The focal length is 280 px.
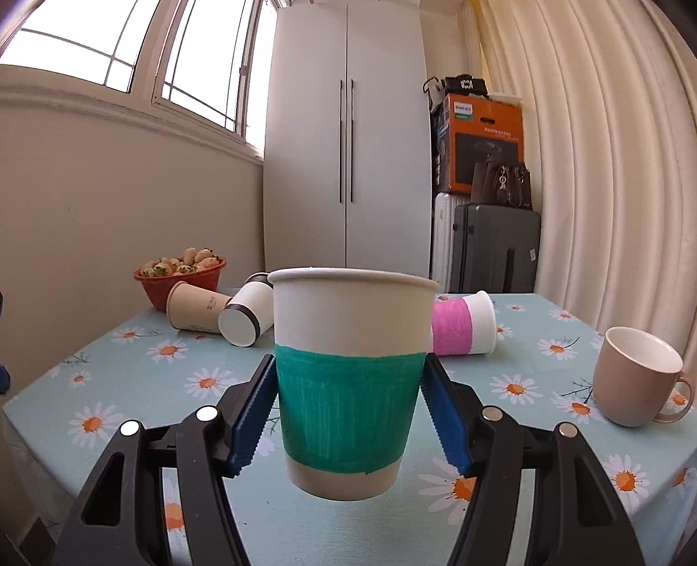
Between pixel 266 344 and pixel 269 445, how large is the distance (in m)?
0.169

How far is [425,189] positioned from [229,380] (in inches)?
61.27

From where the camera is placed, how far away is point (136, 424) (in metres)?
0.060

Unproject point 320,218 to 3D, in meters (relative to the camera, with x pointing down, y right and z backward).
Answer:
(-0.384, -0.167, -1.626)

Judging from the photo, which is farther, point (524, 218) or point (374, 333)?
point (524, 218)

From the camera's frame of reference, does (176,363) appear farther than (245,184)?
No

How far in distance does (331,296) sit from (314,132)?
1.686 m

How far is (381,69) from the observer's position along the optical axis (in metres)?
1.359

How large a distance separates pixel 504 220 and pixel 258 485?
1.252 meters

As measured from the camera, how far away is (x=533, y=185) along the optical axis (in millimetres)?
1118

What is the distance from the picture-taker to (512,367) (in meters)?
0.268

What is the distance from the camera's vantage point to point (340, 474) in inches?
3.44

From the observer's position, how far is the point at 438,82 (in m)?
1.265

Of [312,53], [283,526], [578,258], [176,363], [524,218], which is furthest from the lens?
[312,53]

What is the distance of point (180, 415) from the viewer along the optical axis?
0.622ft

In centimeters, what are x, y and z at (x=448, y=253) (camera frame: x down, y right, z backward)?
(-15.9, 52.9, -141.9)

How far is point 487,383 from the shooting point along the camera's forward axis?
24.4cm
